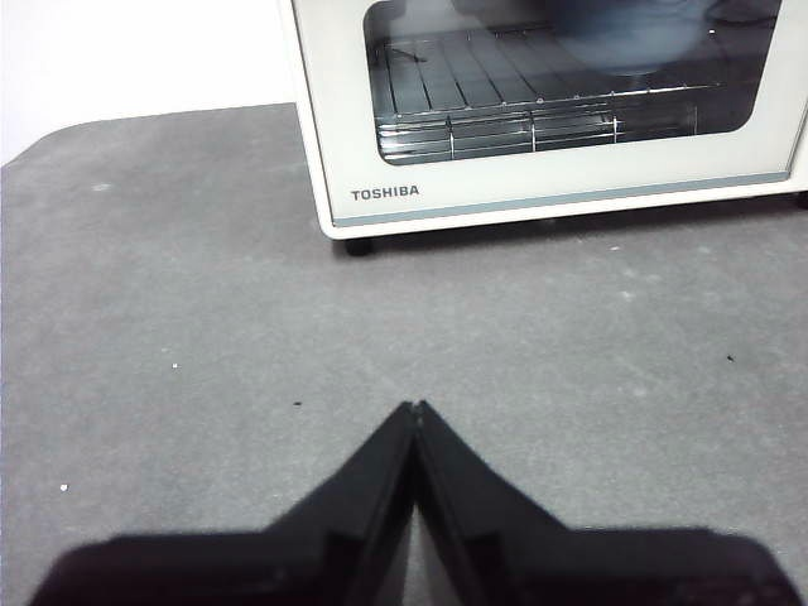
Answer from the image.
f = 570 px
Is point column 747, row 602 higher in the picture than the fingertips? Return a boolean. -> false
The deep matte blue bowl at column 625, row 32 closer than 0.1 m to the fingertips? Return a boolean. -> false
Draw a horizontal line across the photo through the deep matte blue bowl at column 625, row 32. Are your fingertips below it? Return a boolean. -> true
